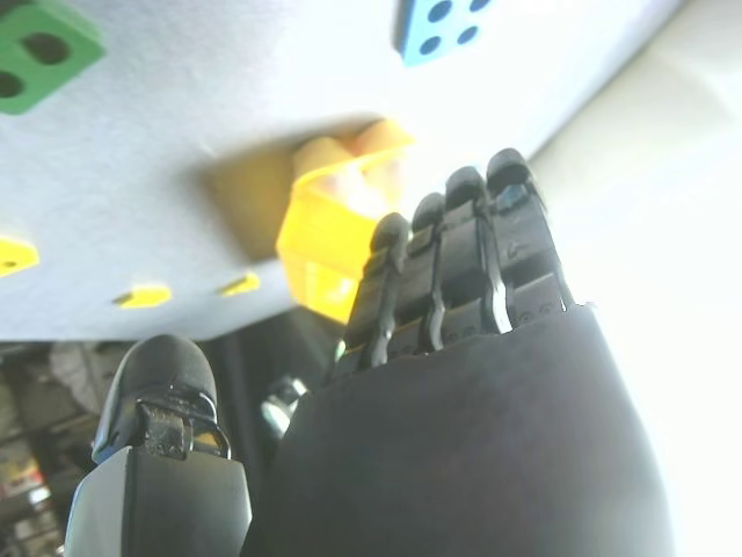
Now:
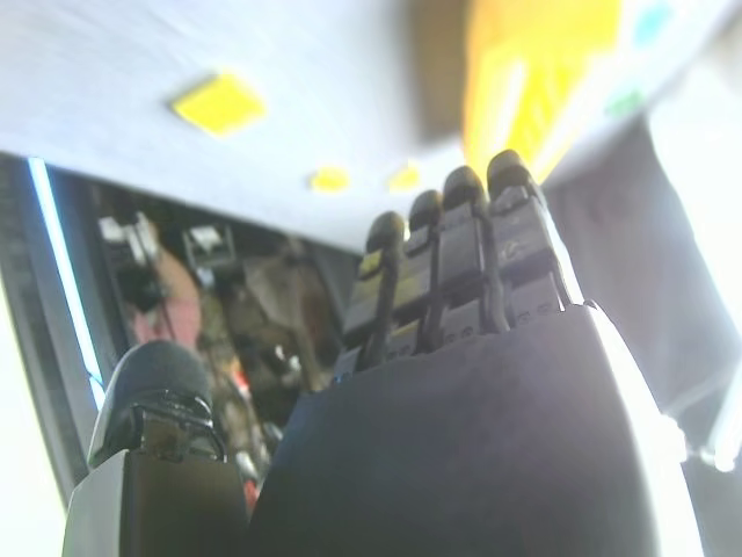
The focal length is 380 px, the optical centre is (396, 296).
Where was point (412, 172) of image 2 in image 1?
[247, 279]
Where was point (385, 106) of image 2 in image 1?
[210, 241]
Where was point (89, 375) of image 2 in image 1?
out of view
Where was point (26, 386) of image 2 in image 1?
out of view
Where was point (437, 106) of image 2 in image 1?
[269, 236]
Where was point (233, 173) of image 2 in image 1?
[11, 308]
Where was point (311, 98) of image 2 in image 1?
[116, 243]
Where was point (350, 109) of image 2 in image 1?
[168, 246]
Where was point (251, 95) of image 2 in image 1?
[32, 252]
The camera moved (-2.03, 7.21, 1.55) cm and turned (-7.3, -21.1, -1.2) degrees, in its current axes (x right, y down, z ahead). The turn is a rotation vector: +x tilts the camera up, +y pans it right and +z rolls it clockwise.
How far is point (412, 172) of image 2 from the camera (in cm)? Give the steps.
In image 1: (247, 279)
Lens distortion: small
With the camera's turn undone = (247, 279) rotated by (7.3, 21.1, 1.2) degrees = (394, 231)
Parallax in y = 231 - 172 = 59 px
Pixels from centre = 231 - 296 = -65 px
Depth = (focal length · move down - pixels from centre · move ahead) / parallax = (380 · 7.21 - (-65) · 1.55) / 59 = (2739.8 - (-100.75)) / 59 = 2840.55 / 59 = 48.1 cm
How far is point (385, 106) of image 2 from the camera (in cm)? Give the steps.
In image 1: (210, 241)
Lens distortion: small
With the camera's turn undone = (210, 241) rotated by (7.3, 21.1, 1.2) degrees = (362, 196)
Parallax in y = 196 - 106 = 90 px
Pixels from centre = 196 - 296 = -100 px
Depth = (focal length · move down - pixels from centre · move ahead) / parallax = (380 · 7.21 - (-100) · 1.55) / 90 = (2739.8 - (-155)) / 90 = 2894.8 / 90 = 32.2 cm
